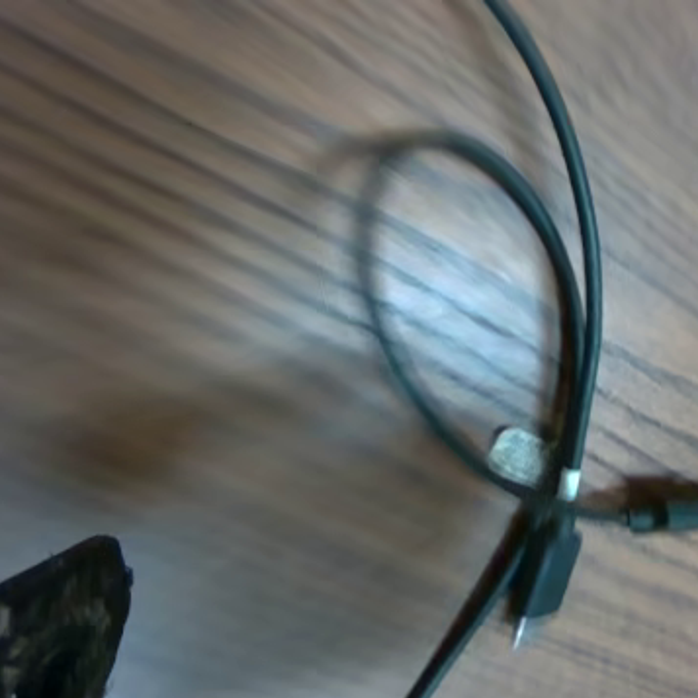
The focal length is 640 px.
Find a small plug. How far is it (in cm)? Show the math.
Pixel: (552, 548)
Endpoints: (522, 639), (563, 516)
Apparent span = √((563 - 522)² + (639 - 516)²) = 130 px
Physical span ≈ 3.1 cm
Depth = focal length · physical span / apparent span = 640 · 3.1 / 130 = 15.3 cm
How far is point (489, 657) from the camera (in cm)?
14.4
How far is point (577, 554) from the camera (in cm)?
14.6
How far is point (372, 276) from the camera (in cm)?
12.4
